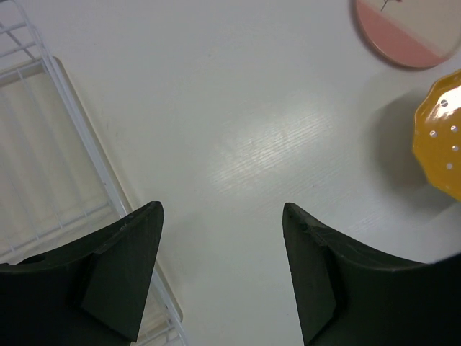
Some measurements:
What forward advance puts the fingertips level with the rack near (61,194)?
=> Around 13.7 centimeters.
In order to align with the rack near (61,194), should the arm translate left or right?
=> Left.
